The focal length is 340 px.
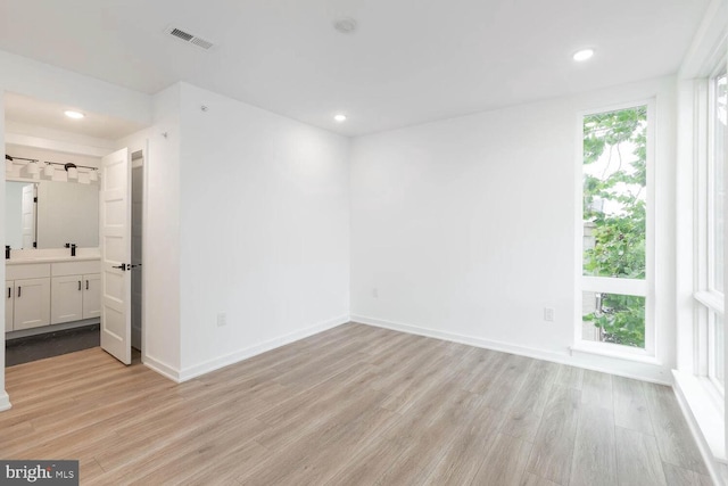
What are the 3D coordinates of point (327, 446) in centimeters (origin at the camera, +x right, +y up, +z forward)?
(-23, -125, 210)

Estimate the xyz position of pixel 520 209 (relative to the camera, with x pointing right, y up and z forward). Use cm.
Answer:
(166, 35, 364)

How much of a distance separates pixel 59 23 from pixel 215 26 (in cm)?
97

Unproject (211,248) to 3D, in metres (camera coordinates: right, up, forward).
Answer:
(-1.46, -0.05, 3.28)

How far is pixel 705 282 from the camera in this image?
2652 mm

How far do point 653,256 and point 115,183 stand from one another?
5.16 metres

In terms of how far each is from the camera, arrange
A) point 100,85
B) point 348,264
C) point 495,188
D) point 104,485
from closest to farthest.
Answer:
point 104,485
point 100,85
point 495,188
point 348,264

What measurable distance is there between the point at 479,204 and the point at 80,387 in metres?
4.16

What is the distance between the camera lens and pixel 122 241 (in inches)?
135

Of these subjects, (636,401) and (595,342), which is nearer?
(636,401)

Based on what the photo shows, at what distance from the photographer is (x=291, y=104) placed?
362cm

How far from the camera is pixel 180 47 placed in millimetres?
2467

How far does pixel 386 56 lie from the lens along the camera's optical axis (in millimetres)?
2615

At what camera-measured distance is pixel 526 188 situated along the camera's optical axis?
3602 mm

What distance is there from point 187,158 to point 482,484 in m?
3.25

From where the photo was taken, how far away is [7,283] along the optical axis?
13.2 ft

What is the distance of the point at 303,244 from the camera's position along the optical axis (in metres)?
4.28

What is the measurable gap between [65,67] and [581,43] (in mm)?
3955

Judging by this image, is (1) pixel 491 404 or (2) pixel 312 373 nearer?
(1) pixel 491 404

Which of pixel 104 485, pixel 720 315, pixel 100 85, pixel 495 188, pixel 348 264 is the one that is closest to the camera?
pixel 104 485

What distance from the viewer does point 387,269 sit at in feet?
15.3

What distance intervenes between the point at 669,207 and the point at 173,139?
4.35 metres
